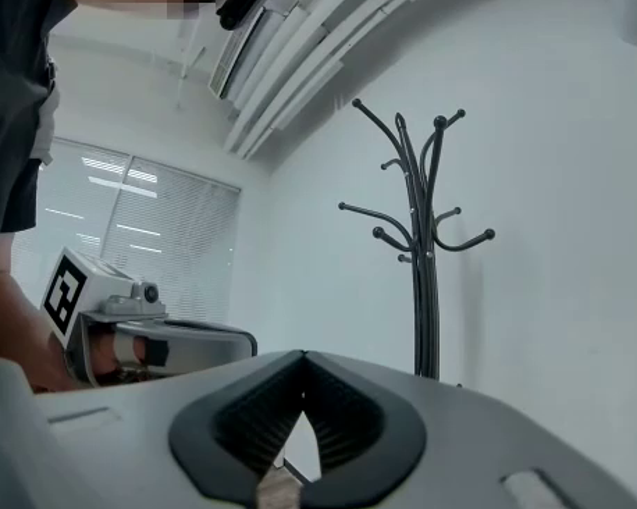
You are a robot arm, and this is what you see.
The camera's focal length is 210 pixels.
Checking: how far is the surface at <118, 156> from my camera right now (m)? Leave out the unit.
1.23
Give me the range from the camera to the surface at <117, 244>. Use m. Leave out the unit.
1.21
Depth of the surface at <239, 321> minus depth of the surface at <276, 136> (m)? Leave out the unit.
-0.54
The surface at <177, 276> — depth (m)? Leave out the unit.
1.47
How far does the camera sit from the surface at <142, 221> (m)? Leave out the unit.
1.35
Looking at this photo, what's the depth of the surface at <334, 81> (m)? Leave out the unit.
1.47
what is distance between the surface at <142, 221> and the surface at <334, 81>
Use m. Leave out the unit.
1.98
